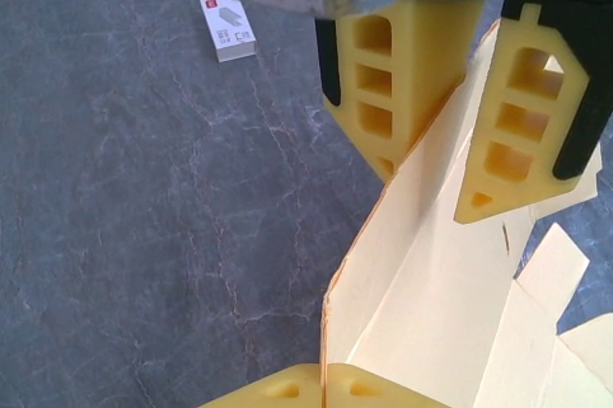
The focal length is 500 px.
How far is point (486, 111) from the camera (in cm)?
11.4
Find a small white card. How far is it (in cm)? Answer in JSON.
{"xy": [228, 29], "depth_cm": 38.3}
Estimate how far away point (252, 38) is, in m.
0.380
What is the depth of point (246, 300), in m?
0.309
